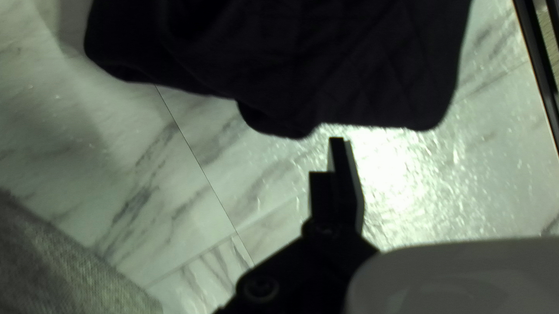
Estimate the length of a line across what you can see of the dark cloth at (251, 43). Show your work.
Physical span ≈ 22.7 cm
Opposite edges: (84, 43), (461, 43)
Span in pixels = 461 − 84 = 377 px
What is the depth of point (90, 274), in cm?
24.4
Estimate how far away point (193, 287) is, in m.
0.294
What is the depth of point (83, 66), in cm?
25.6
